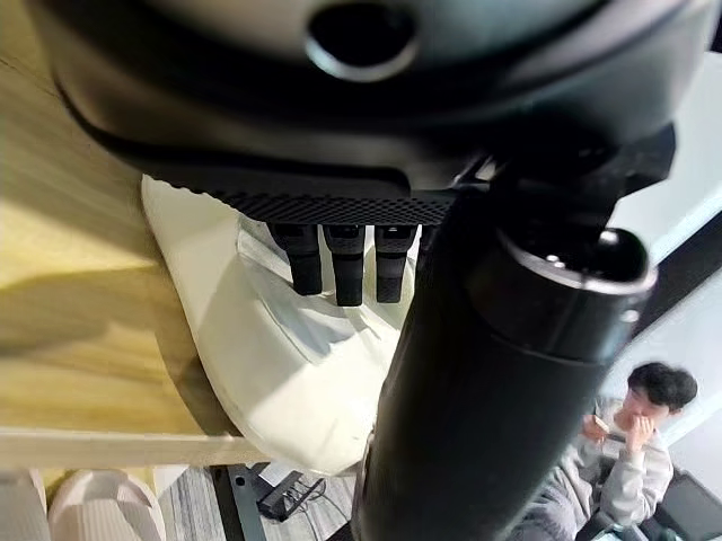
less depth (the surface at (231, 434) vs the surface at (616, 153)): The surface at (616, 153)
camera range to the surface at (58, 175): 6 inches
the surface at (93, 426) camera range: 4 inches
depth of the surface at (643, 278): 2 inches
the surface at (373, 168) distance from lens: 2 inches
